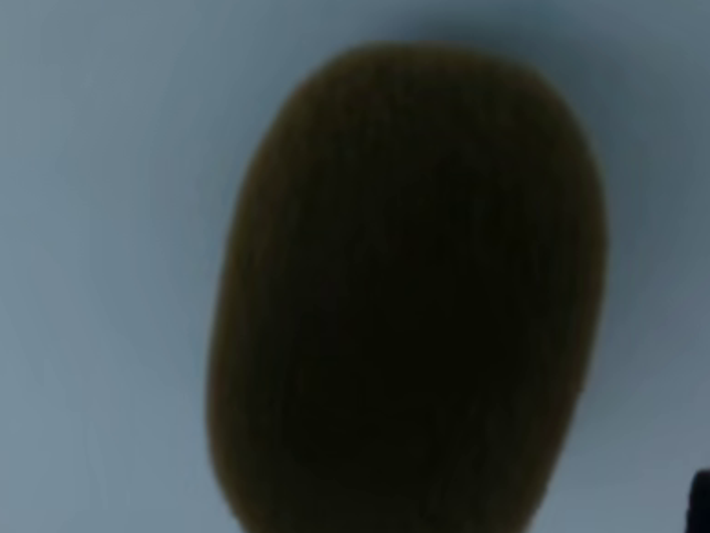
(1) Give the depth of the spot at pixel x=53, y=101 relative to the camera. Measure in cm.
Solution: 18.7 cm.
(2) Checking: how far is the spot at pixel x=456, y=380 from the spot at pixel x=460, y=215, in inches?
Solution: 0.9 in.
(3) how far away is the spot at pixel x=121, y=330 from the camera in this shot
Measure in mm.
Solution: 198 mm.
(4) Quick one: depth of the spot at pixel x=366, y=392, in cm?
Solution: 15.5 cm.
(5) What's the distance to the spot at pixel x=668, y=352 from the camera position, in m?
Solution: 0.197 m.
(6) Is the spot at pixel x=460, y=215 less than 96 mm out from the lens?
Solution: No.
